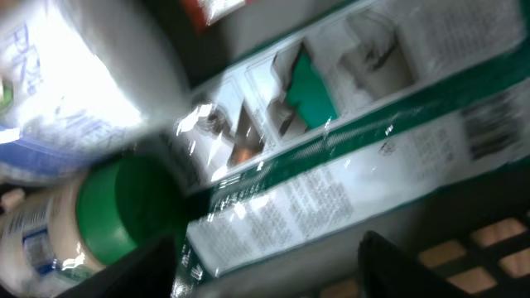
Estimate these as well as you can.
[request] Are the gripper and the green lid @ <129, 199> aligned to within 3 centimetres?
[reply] no
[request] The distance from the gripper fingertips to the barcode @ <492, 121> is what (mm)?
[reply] approximately 158 millimetres
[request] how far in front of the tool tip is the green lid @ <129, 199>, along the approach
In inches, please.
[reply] approximately 1.7 inches
